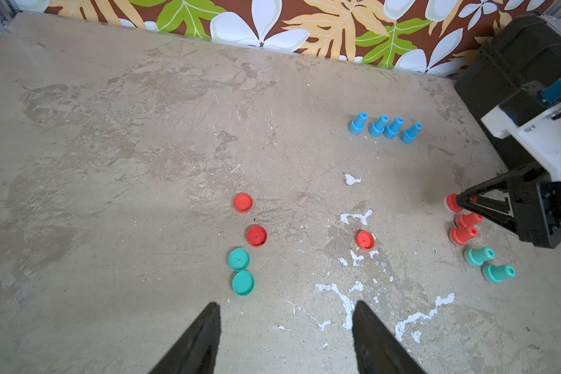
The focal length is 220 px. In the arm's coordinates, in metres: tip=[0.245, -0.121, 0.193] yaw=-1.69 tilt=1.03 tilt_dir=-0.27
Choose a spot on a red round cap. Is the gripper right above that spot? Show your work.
Red round cap: pixel (256, 236)
Spot straight below the gripper: (250, 325)
Offset right in the image ≈ -0.002 m
Offset up in the image ≈ 0.096 m
Image right, in the arm's axes = (cos(yaw), sin(yaw)) = (cos(-1.69), sin(-1.69)) = (-0.119, -0.993)
Image up, in the arm's axes = (-sin(yaw), cos(yaw)) = (0.993, -0.119)
Move = offset right × image right + offset up × image up = -0.002 × (-0.119, -0.993) + 0.096 × (0.993, -0.119) = (0.096, -0.009) m
Goal = tip + move = (0.245, -0.121) + (0.096, -0.009) = (0.341, -0.130) m
Distance to move = √(0.096² + (-0.009)²) = 0.096 m
Lined up (within 0.02 m)? 0.096 ≥ 0.02, so no
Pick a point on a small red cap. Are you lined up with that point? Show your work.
Small red cap: pixel (366, 242)
Spot straight below the gripper: (250, 325)
Offset right in the image ≈ 0.163 m
Offset up in the image ≈ 0.103 m
Image right, in the arm's axes = (cos(yaw), sin(yaw)) = (cos(-1.69), sin(-1.69)) = (-0.119, -0.993)
Image up, in the arm's axes = (-sin(yaw), cos(yaw)) = (0.993, -0.119)
Move = offset right × image right + offset up × image up = 0.163 × (-0.119, -0.993) + 0.103 × (0.993, -0.119) = (0.083, -0.174) m
Goal = tip + move = (0.245, -0.121) + (0.083, -0.174) = (0.328, -0.295) m
Distance to move = √(0.083² + (-0.174)²) = 0.193 m
Lined up (within 0.02 m)? 0.193 ≥ 0.02, so no
